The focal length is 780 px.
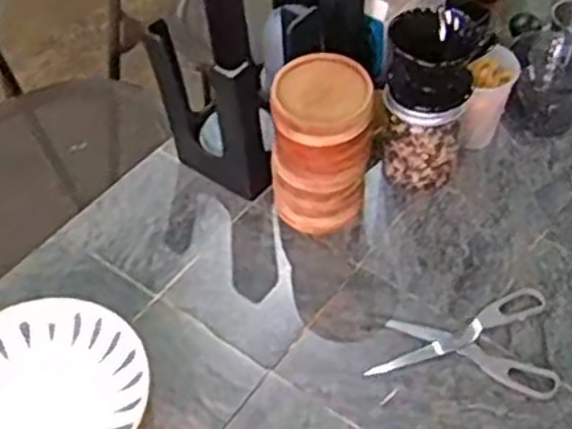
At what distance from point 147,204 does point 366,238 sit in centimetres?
25.4

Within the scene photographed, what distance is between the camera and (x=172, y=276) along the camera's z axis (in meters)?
0.873

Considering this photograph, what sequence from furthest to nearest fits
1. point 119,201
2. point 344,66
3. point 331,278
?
point 119,201 → point 331,278 → point 344,66

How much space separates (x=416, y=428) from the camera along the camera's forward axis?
0.746 m

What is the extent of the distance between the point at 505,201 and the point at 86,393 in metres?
0.492

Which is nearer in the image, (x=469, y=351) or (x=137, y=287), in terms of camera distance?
(x=469, y=351)

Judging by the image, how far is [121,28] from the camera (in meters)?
1.462

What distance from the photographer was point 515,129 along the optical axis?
0.976m

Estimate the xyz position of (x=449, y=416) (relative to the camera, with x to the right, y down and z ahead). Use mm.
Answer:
(157, 194, 747)

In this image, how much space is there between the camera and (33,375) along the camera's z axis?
809mm

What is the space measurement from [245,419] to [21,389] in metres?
0.212

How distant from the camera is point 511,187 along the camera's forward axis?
92.0cm

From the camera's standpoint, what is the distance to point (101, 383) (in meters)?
0.789

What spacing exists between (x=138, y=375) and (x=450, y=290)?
0.323 metres

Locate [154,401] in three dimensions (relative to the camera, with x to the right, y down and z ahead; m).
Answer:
(-0.121, 0.177, 0.789)

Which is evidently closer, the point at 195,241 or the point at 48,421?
the point at 48,421

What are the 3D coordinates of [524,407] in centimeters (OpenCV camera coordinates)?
(23.2, 18.9, 74.7)

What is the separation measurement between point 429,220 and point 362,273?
0.111 meters

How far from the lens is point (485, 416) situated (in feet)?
2.439

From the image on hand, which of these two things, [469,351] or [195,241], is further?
[195,241]

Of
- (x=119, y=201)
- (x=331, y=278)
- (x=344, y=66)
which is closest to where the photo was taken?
(x=344, y=66)

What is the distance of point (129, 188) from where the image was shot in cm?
96.0

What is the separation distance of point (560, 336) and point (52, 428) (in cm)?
49.8
